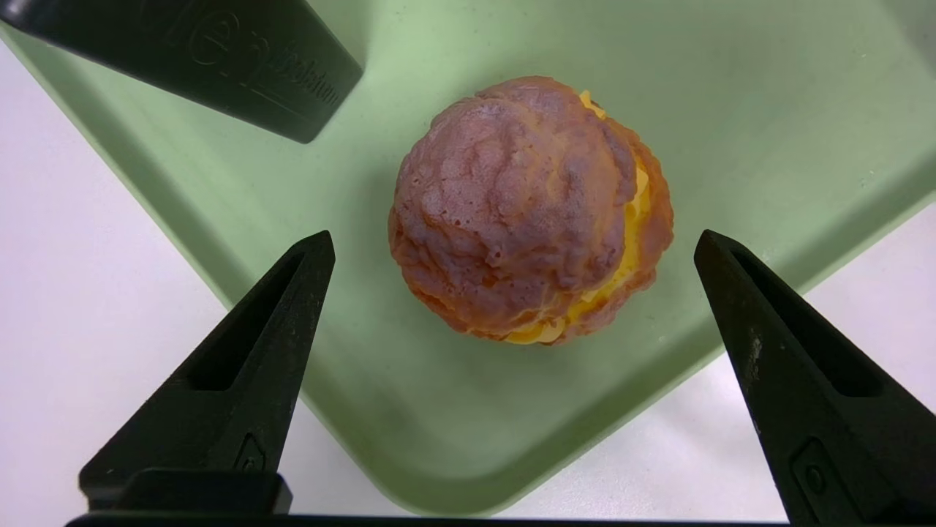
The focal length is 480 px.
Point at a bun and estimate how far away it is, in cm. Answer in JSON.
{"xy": [523, 212], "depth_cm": 10.4}
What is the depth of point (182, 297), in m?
0.172
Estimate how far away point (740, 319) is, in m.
0.096
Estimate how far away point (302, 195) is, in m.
0.164
